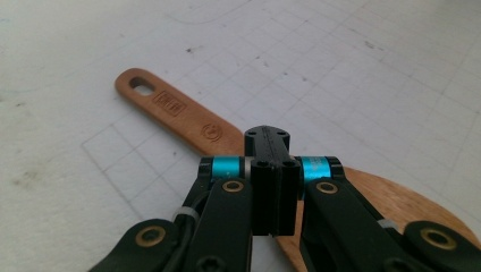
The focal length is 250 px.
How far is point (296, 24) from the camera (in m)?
0.213
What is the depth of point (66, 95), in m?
0.160
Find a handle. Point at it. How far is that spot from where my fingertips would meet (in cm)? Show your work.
Where the fingertips would meet: pixel (261, 152), depth ≈ 11.4 cm
Handle: pixel (208, 133), depth ≈ 14.1 cm
Ahead = object depth − fingertip depth = 14.1 − 11.4 = 2.7 cm
Right of the fingertips ≈ -2.8 cm
Down from the fingertips ≈ -0.9 cm
Total distance = √(ahead² + right² + down²) = √(2.7² + (-2.8)² + (-0.9)²) = 4.0 cm
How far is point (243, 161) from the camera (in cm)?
7.7
